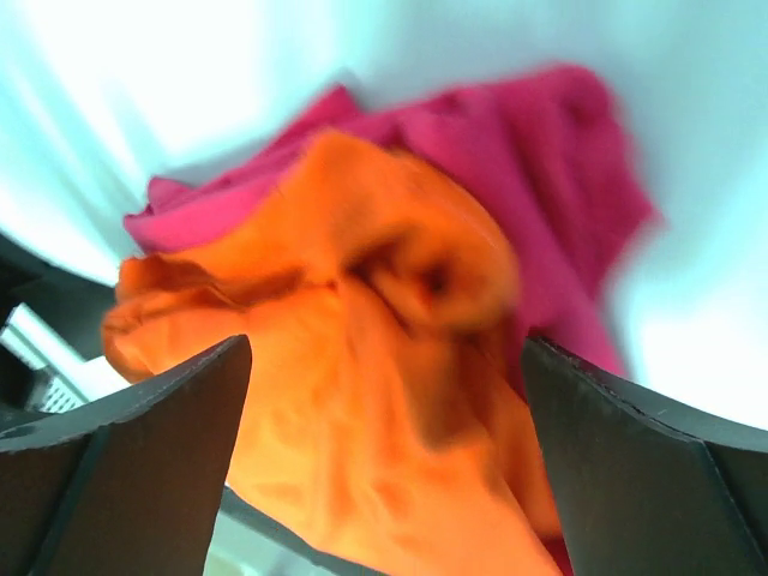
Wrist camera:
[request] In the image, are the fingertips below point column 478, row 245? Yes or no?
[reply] yes
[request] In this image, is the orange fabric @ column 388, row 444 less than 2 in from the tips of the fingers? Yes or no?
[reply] yes
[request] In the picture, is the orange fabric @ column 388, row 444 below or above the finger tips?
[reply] below
